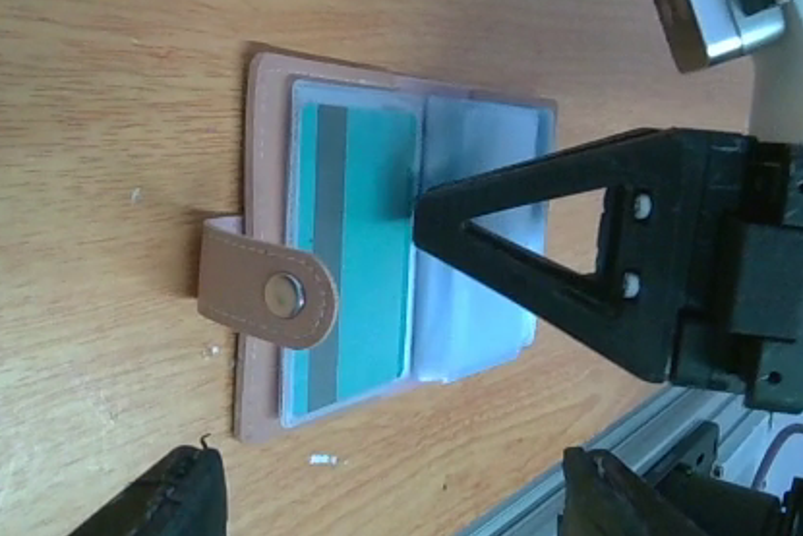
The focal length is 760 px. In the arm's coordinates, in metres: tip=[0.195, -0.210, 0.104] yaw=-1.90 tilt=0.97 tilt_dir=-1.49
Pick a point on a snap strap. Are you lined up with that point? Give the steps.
Snap strap: at (267, 291)
Going straight down, the gripper lands at: (15, 349)
Gap right in the picture: about 0.041 m
Gap up in the picture: about 0.010 m
Picture right, in the arm's axes = (cos(yaw), sin(yaw)) = (cos(-1.90), sin(-1.90)) = (-0.323, -0.946)
Picture up, in the arm's axes = (-sin(yaw), cos(yaw)) = (0.946, -0.323)
Move = gap right * picture right + gap up * picture up = 0.041 * (-0.323, -0.946) + 0.010 * (0.946, -0.323) = (-0.004, -0.042) m
New position = tip + move = (0.195, -0.210) + (-0.004, -0.042) = (0.191, -0.252) m
Distance to move = sqrt((-0.004)^2 + (-0.042)^2) = 0.042 m
Lined up (within 0.02 m)? 0.042 >= 0.02, so no
